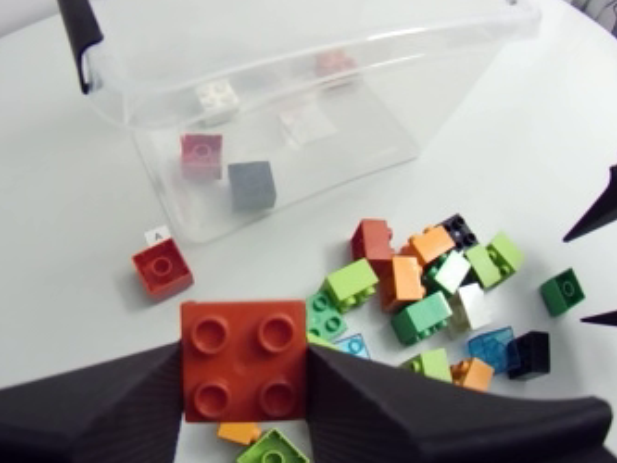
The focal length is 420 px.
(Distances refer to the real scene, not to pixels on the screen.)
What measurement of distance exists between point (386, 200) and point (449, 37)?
0.17 metres

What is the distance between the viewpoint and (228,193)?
0.25m

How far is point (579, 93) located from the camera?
1.644ft

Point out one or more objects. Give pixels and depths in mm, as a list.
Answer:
- red brick (245, 360): 97 mm

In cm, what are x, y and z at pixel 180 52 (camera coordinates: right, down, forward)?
(-10.0, -14.7, 30.9)

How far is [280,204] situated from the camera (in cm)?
31.2

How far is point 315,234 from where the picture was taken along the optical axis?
0.32 metres

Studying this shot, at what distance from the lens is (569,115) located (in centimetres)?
46.6

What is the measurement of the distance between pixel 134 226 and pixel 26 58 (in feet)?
0.93

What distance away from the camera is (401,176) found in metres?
0.36

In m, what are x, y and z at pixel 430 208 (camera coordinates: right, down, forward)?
(0.106, -0.020, 0.351)

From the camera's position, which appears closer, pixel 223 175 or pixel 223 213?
pixel 223 175

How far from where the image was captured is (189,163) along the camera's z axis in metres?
0.20

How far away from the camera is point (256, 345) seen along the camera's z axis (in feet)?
0.32

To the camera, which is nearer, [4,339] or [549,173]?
[4,339]

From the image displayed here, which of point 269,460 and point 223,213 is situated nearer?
point 269,460

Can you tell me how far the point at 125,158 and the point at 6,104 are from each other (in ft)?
0.56
